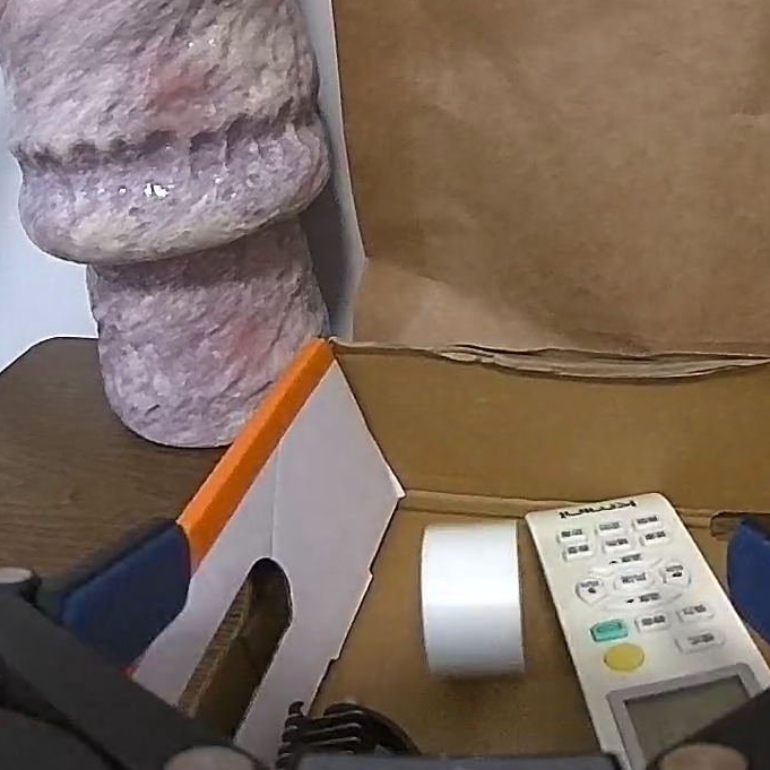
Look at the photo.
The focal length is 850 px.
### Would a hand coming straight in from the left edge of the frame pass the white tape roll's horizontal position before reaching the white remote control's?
Yes

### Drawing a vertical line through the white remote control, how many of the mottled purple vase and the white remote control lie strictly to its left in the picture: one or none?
One

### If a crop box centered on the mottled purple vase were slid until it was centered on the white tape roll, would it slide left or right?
Right

